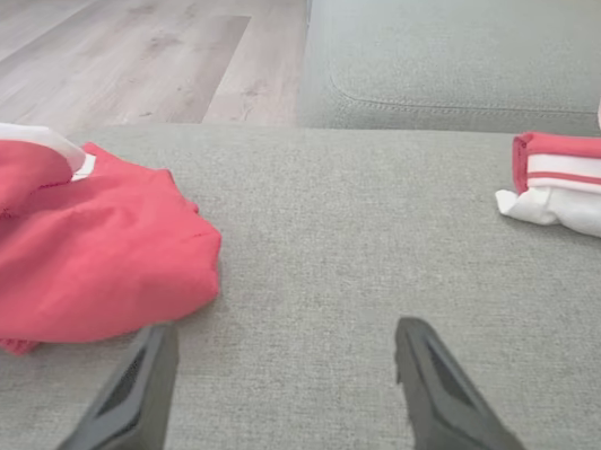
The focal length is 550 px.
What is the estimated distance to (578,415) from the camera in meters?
0.20

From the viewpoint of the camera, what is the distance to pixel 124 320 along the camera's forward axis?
0.21 meters

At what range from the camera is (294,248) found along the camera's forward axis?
286 mm

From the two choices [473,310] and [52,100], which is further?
[52,100]

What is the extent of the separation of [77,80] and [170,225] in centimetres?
158.5

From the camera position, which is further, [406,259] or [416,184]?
[416,184]

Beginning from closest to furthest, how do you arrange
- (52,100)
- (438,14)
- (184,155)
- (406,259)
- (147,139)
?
(406,259) → (184,155) → (147,139) → (438,14) → (52,100)

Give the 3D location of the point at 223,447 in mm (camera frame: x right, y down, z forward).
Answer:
(-27, 79, 188)

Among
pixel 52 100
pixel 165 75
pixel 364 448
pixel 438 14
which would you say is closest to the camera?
pixel 364 448

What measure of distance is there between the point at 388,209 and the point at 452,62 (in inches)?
15.40

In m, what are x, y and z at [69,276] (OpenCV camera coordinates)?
(-0.088, 0.020, 0.208)

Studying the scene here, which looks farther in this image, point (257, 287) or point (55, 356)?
point (257, 287)

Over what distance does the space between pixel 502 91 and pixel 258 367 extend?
0.50 m

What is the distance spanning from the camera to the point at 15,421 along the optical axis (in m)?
0.20

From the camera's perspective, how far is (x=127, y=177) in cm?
29.3

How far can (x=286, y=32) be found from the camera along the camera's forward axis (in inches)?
83.51

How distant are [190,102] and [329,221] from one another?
127.9cm

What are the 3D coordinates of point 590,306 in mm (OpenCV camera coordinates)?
(130, 37, 249)

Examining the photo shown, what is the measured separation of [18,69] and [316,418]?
182.7 centimetres

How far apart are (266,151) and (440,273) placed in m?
0.18

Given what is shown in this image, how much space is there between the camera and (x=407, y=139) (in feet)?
1.40

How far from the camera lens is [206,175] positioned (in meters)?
0.36

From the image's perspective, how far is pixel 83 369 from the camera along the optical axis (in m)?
0.22
